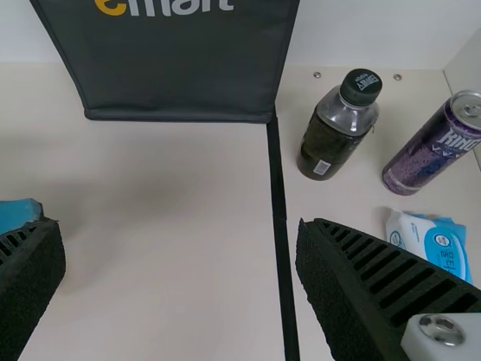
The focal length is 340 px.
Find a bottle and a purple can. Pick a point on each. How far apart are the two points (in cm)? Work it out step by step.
Bottle: at (347, 112), depth ≈ 39.1 cm
Purple can: at (451, 133), depth ≈ 37.7 cm
Difference across the image ≈ 11.5 cm
Depth difference = 39.1 - 37.7 = 1.4 cm
Distance = sqrt(difference across the image^2 + depth difference^2) = sqrt(11.5^2 + 1.4^2) = 11.6 cm
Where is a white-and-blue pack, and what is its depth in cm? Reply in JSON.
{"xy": [435, 240], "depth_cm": 42.2}
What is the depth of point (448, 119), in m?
0.372
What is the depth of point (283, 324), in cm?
41.9
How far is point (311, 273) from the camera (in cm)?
10.0
